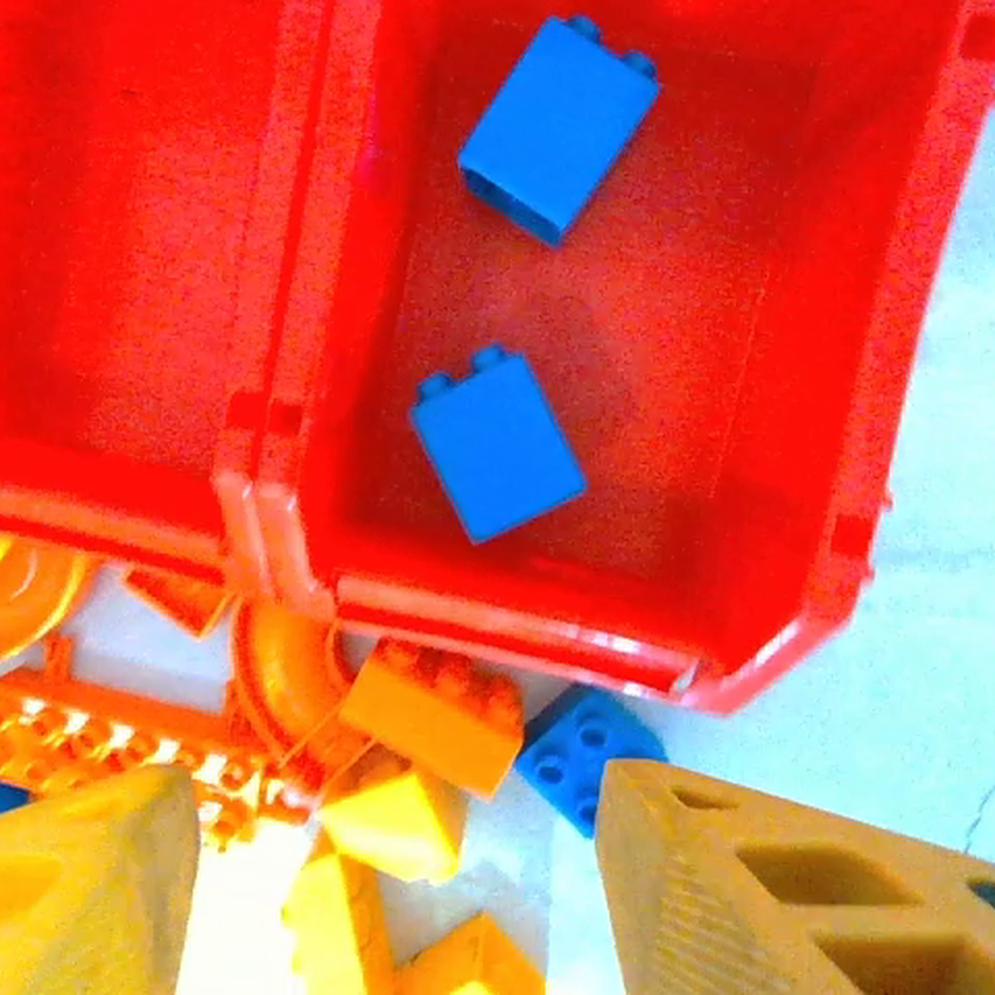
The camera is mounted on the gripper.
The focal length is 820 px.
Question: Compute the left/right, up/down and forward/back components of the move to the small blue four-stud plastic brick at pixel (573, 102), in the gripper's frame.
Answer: 43 mm to the right; 72 mm up; 144 mm forward

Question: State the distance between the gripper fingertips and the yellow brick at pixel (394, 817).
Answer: roughly 144 mm

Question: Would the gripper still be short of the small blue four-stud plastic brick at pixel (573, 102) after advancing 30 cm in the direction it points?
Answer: nope

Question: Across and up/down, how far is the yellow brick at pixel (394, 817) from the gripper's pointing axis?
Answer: 2 mm to the right; 107 mm down

